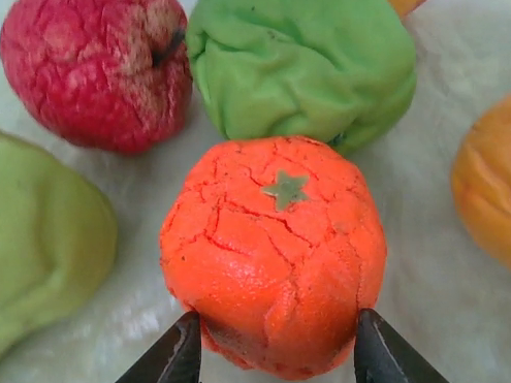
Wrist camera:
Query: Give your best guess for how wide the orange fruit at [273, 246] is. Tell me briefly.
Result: About 55 millimeters.
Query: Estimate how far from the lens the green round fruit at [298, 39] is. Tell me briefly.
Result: The camera is 111 millimeters from the green round fruit at [298, 39].
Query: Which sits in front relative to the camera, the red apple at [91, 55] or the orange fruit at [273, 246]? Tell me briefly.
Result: The orange fruit is closer.
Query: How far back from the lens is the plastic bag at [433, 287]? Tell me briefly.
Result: The plastic bag at [433, 287] sits about 128 millimeters away.
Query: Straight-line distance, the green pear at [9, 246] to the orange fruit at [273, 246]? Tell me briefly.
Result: I'd say 66 millimeters.
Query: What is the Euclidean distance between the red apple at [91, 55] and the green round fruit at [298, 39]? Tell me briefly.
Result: About 64 millimeters.
